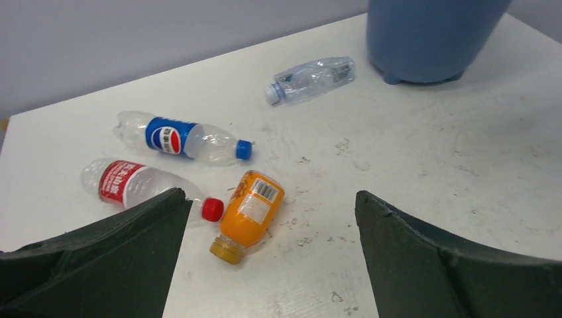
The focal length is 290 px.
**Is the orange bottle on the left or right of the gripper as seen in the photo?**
left

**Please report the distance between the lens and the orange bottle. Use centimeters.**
36

